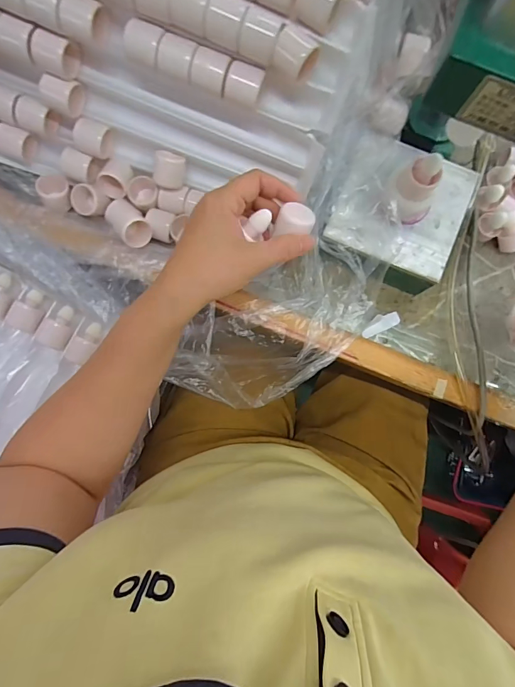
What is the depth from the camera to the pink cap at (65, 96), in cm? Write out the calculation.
Edge pixels: (38, 90), (85, 102)
Actual size across the line of sight ≈ 4.4 cm
Size in the image = √((85 - 38)² + (102 - 90)²) = 49 px
Focal length ≈ 380 px
Depth = focal length · actual size / size in the image = 380 · 4.4 / 49 = 34.1 cm
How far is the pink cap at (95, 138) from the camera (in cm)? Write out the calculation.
Edge pixels: (72, 130), (113, 146)
Actual size across the line of sight ≈ 4.3 cm
Size in the image = √((113 - 72)² + (146 - 130)²) = 44 px
Depth = focal length · actual size / size in the image = 380 · 4.3 / 44 = 37.1 cm
